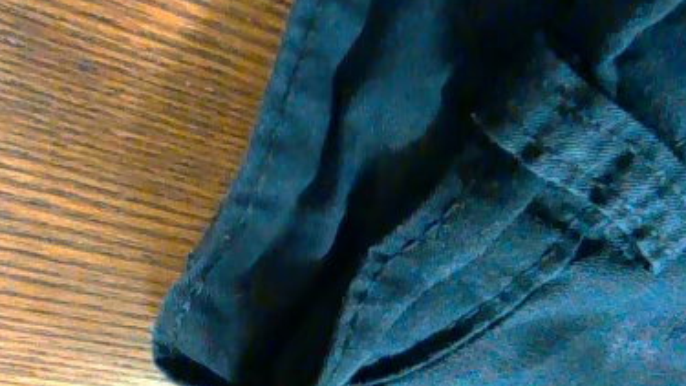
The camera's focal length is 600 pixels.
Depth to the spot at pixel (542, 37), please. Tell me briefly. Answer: Maybe 8.2 cm.
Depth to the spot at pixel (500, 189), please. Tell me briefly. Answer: Maybe 8.9 cm.
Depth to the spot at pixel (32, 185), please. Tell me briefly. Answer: Maybe 7.1 cm.
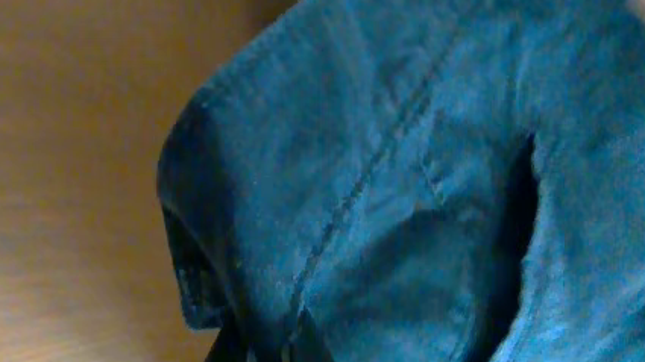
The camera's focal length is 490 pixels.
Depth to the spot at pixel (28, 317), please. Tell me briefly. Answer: Maybe 16.8 cm.
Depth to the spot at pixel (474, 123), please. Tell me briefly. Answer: Maybe 28.8 cm.
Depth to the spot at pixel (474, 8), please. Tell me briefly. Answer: Maybe 26.8 cm.
